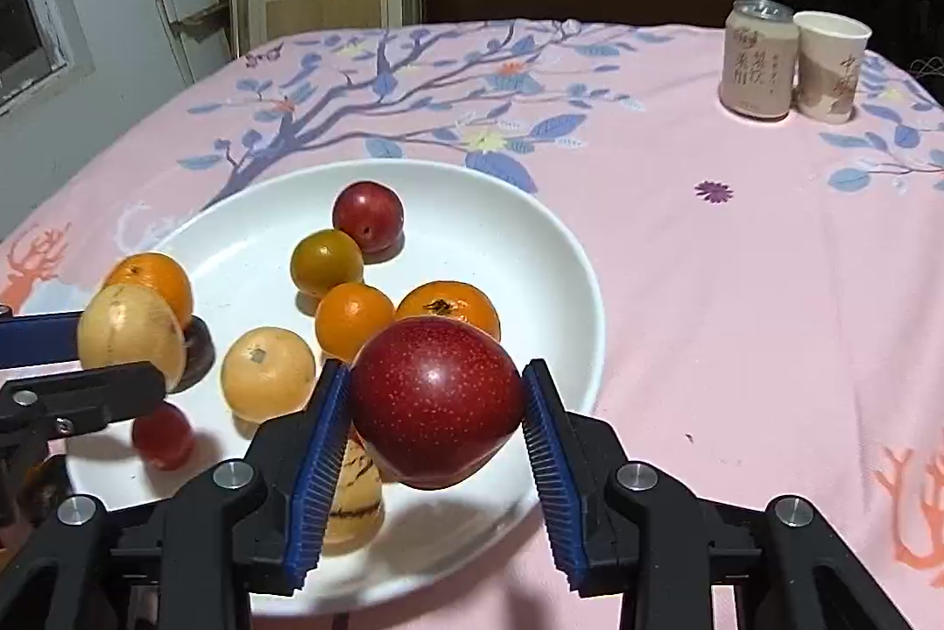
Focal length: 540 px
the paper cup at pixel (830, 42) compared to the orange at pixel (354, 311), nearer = The orange.
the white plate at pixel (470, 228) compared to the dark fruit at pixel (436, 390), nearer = The dark fruit.
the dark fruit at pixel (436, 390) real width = 1.4 in.
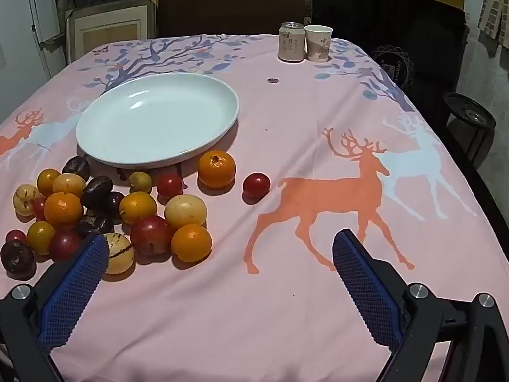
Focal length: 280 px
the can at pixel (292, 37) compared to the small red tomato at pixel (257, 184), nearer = The small red tomato.
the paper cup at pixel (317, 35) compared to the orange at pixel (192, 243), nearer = The orange.
